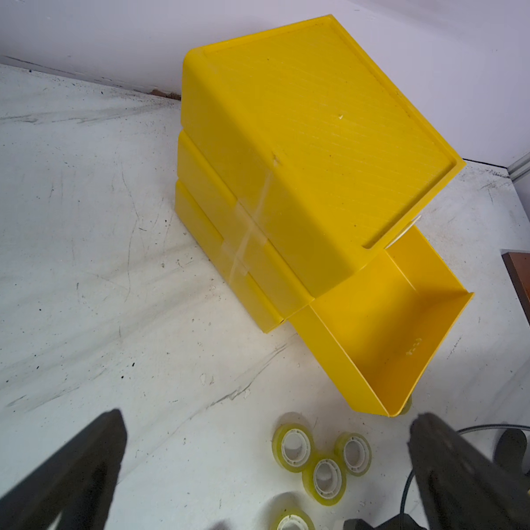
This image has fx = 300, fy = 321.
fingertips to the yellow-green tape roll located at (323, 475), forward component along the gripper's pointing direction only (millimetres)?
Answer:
146
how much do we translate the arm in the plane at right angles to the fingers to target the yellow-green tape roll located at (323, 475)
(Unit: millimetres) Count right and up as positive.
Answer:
63, -285
